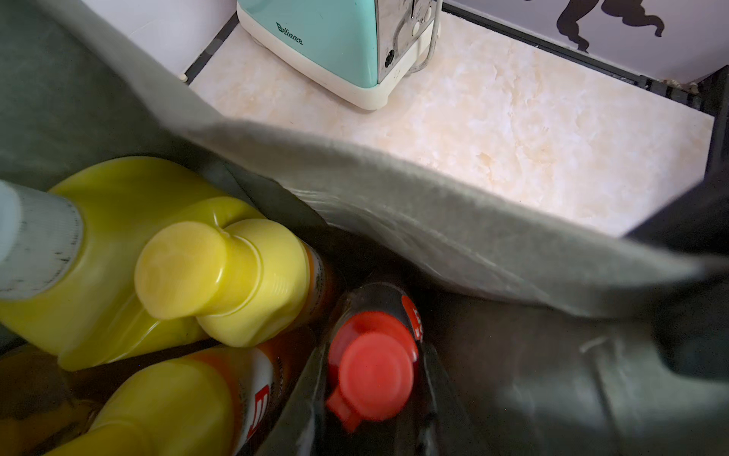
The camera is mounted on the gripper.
Prompt: Guess how far the red-capped bottle @ (373, 366) is from the lens.
Response: About 7.0 centimetres from the camera.

Prompt: Looking at this photo, what's the depth of the big yellow bottle @ (110, 221)?
Response: The big yellow bottle @ (110, 221) sits about 9.7 centimetres away.

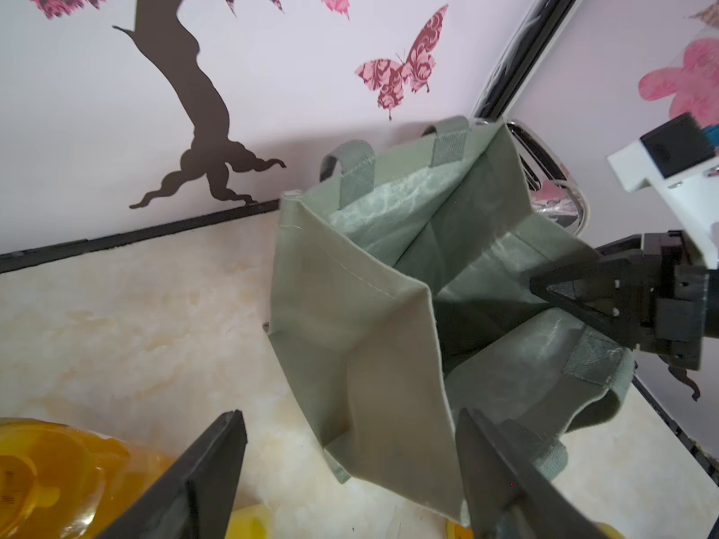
Prompt: Guess how far the orange pump bottle @ (29, 466) is from the lens.
Response: About 15.8 centimetres from the camera.

Prompt: Looking at this photo, what's the depth of the spot at (530, 114)?
Response: The spot at (530, 114) sits about 66.1 centimetres away.

